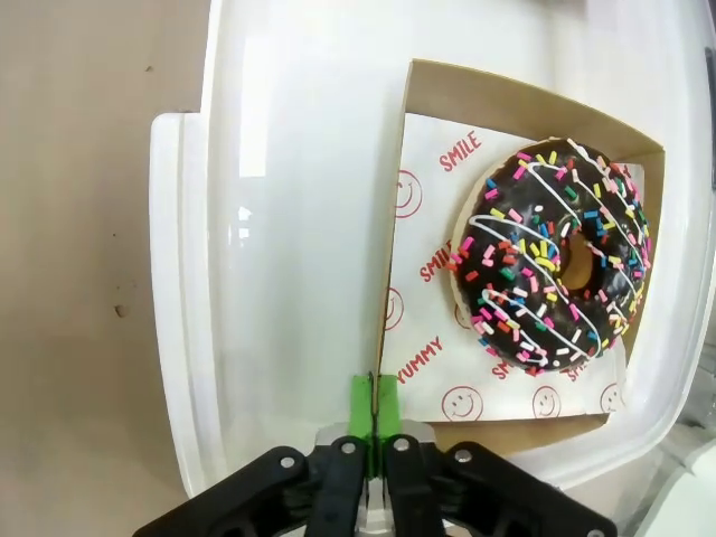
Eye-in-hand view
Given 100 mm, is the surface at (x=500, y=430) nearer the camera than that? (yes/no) no
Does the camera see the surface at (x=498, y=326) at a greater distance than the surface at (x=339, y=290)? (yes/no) no
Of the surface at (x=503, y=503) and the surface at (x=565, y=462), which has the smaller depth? the surface at (x=503, y=503)
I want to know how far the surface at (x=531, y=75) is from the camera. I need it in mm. roughly 153 mm
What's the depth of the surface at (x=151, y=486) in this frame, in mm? roughly 161 mm
